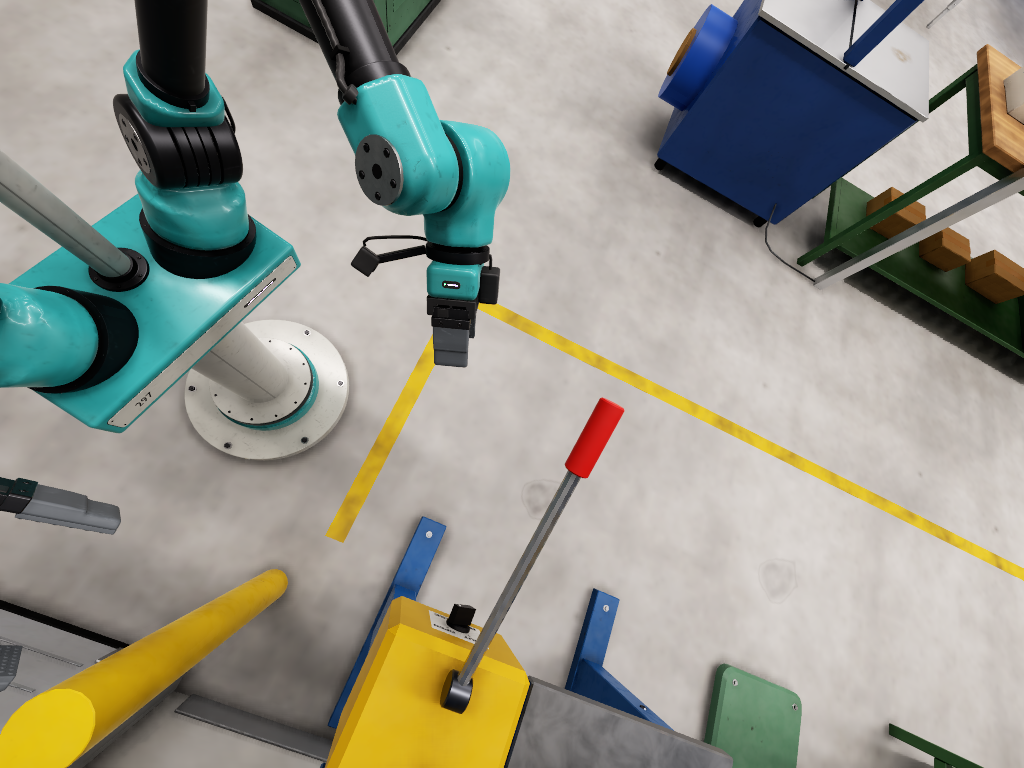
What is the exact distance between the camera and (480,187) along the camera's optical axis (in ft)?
1.208

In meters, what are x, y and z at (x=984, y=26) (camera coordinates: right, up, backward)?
(4.981, 3.768, -4.139)

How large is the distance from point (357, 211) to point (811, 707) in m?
2.976

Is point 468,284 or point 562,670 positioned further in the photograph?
point 562,670

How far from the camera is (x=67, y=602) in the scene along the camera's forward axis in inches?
47.52

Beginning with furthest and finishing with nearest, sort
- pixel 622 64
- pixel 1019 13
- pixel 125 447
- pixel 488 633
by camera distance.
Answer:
pixel 1019 13
pixel 622 64
pixel 125 447
pixel 488 633

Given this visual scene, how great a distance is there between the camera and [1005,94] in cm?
172.2

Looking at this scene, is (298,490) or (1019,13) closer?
(298,490)

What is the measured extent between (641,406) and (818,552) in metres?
1.134

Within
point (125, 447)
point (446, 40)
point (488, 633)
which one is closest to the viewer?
point (488, 633)

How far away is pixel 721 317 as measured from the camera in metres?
2.168

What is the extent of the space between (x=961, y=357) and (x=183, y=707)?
4338 mm

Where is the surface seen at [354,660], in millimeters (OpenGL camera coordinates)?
(-541, -949, -1348)

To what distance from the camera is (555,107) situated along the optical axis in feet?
7.467

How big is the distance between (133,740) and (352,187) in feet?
6.562

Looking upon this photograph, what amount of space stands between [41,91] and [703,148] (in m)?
2.982

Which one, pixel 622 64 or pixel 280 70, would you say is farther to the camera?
pixel 622 64

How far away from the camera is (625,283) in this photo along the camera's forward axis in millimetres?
2065

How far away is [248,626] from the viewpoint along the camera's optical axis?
1.301 m

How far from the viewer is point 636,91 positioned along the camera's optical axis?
98.00 inches

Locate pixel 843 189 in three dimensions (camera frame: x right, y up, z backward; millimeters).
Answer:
(2050, 1203, -2428)

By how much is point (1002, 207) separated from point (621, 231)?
3671 mm

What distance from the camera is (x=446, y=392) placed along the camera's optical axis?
167.4 centimetres
